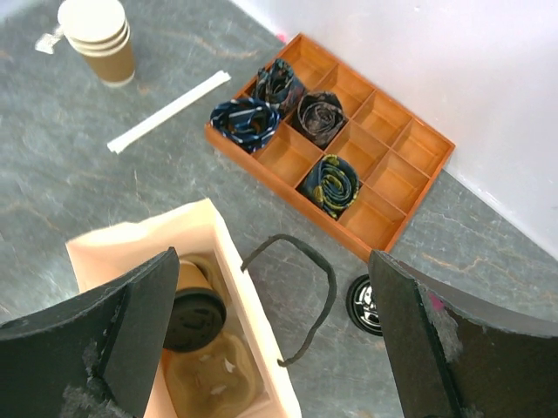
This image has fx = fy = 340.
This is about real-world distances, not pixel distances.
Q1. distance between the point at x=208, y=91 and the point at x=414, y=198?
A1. approx. 405 millimetres

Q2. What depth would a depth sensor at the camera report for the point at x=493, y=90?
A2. approx. 483 millimetres

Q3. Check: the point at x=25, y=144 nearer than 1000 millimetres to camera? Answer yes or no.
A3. yes

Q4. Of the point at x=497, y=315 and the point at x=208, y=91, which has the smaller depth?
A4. the point at x=497, y=315

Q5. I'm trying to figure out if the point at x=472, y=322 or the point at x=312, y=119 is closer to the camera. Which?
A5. the point at x=472, y=322

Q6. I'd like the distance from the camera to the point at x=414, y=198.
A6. approx. 574 millimetres

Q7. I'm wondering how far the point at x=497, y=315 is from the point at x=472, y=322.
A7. approx. 11 millimetres

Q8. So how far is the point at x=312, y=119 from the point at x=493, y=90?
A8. approx. 262 millimetres

